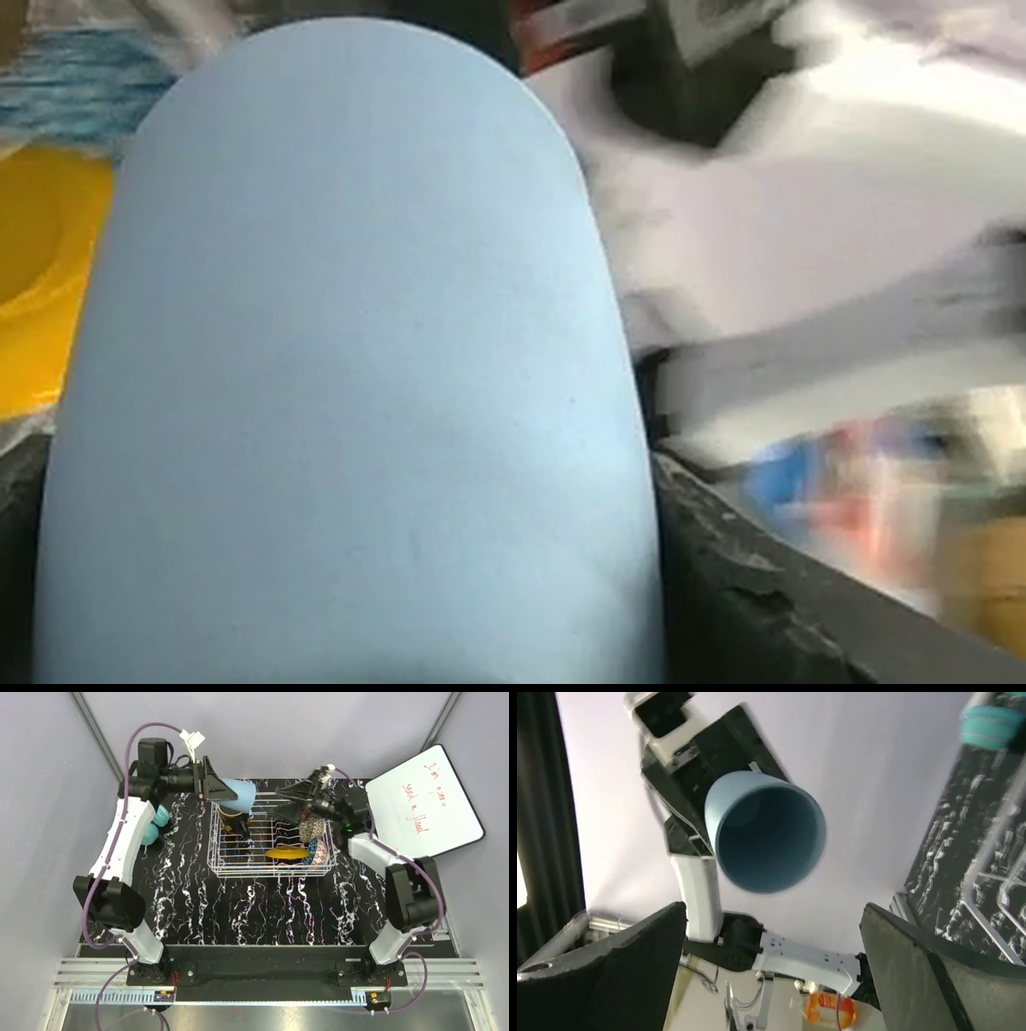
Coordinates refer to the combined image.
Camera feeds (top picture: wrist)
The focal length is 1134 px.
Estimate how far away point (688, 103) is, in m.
0.40
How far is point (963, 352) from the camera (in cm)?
52.4
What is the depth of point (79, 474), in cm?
10.8
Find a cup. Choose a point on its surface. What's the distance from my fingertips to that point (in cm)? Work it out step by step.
Where the fingertips would meet: at (358, 467), depth ≈ 14.9 cm
Cup: at (340, 343), depth ≈ 10.7 cm
Forward = object depth - fingertip depth = 10.7 - 14.9 = -4.2 cm
Right of the fingertips ≈ -0.1 cm
Down from the fingertips ≈ -1.7 cm
Straight-line distance = √(forward² + right² + down²) = √((-4.2)² + (-0.1)² + (-1.7)²) = 4.5 cm
